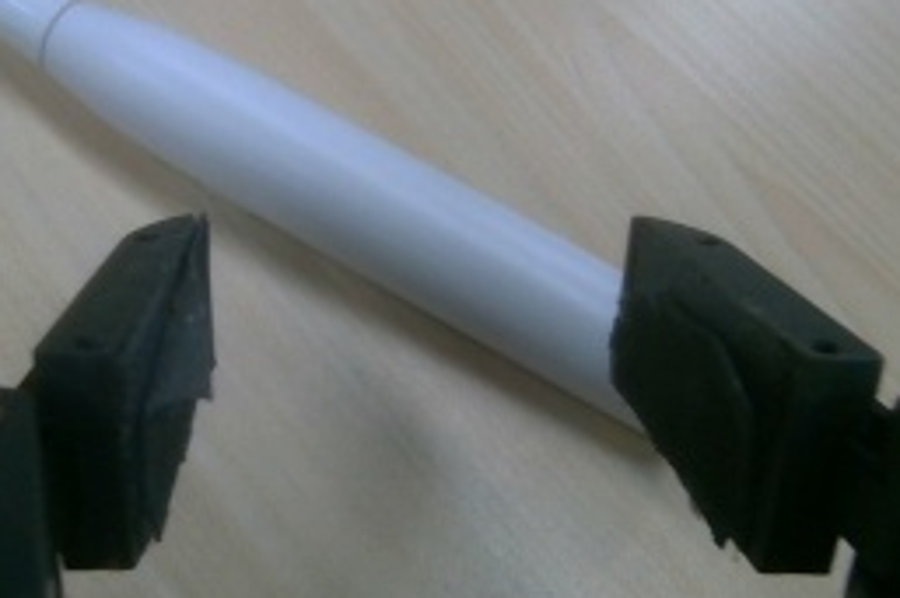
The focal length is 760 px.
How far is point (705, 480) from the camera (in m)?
0.079
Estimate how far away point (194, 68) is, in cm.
14.6
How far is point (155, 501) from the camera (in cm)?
7.2
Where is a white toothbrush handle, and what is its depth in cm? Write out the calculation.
Pixel: (393, 218)
Edge pixels: (325, 253), (387, 143)
Size in the image = sqrt((387 - 325)^2 + (253 - 143)^2) = 126 px
Actual size: about 2.4 cm
Depth = focal length * actual size / size in the image = 760 * 2.4 / 126 = 14.5 cm
